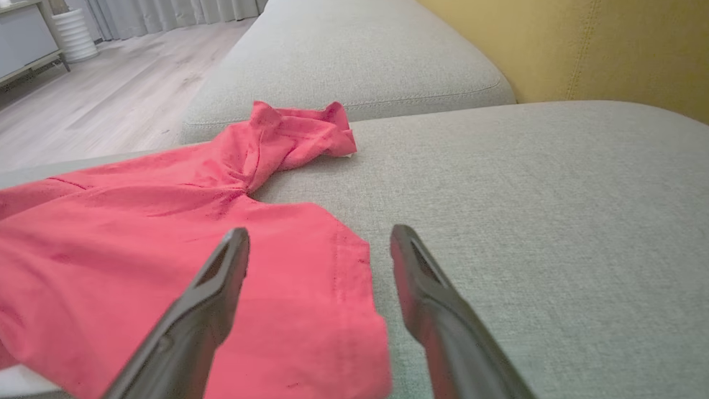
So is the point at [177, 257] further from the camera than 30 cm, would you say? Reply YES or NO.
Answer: NO.
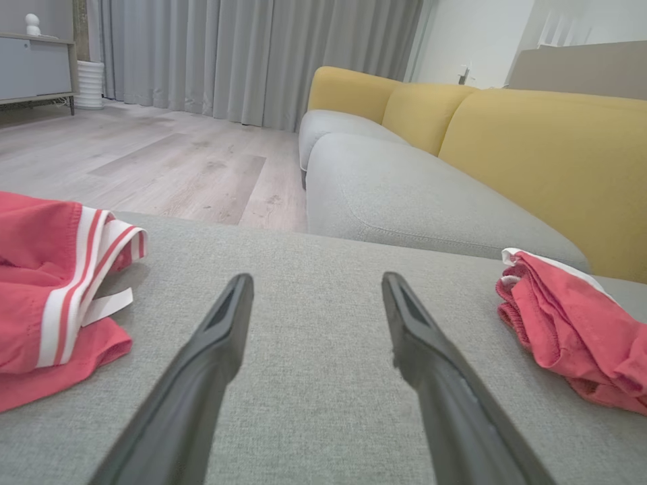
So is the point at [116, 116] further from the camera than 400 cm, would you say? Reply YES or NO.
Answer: NO.
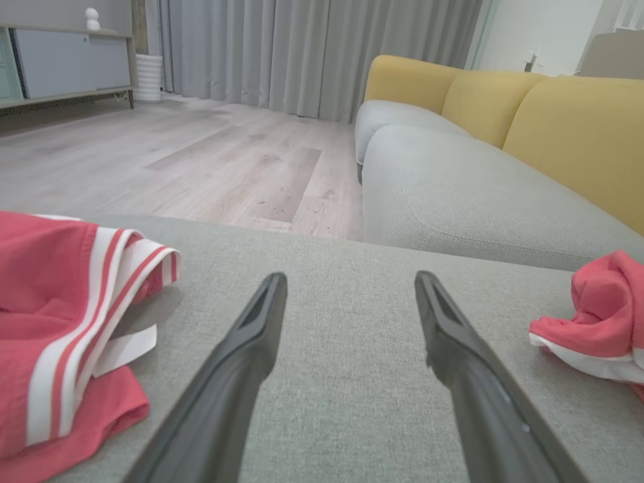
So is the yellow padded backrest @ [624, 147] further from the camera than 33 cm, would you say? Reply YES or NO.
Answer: YES.
